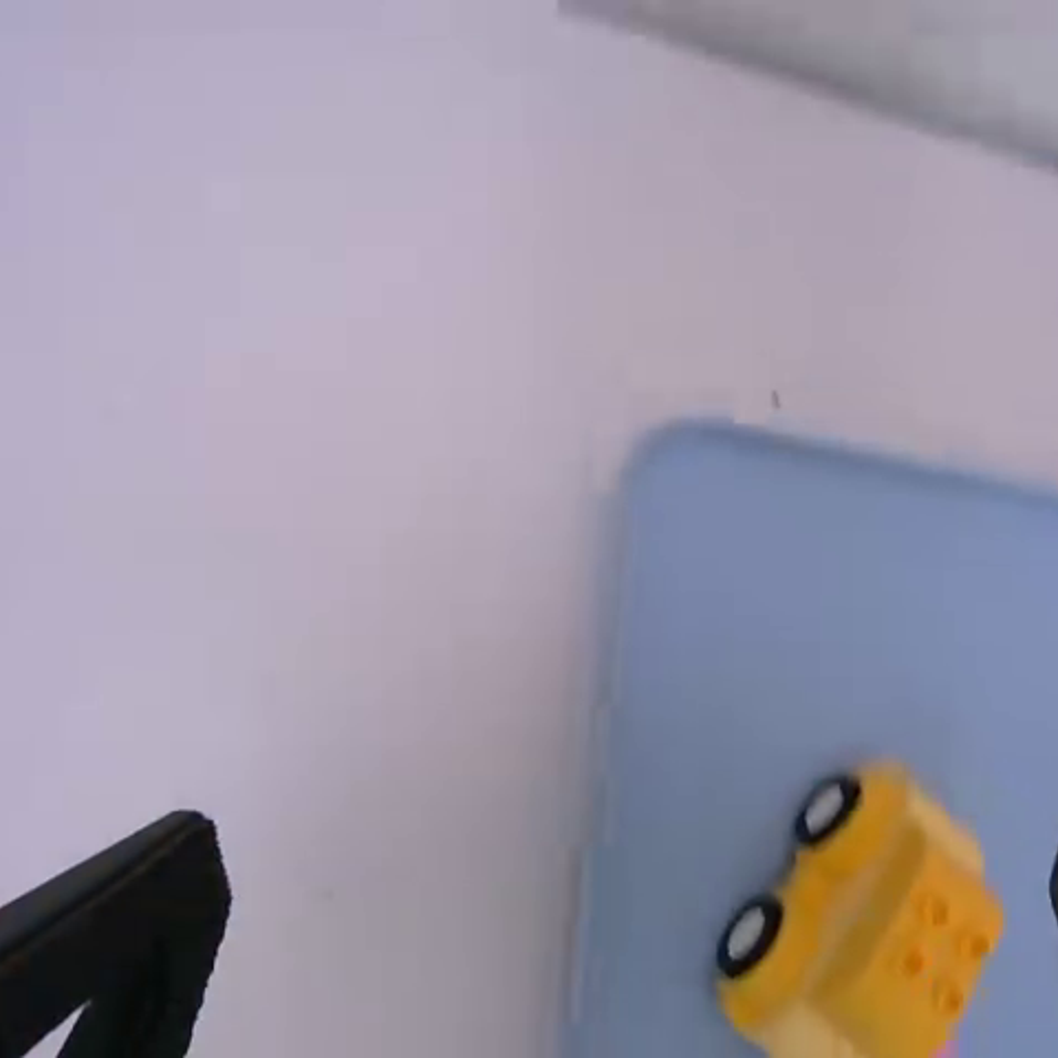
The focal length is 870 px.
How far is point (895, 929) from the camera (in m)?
0.250
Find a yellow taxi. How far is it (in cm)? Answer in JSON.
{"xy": [862, 898], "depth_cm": 26.8}
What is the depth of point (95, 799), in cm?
24.9
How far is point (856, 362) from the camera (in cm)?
37.1
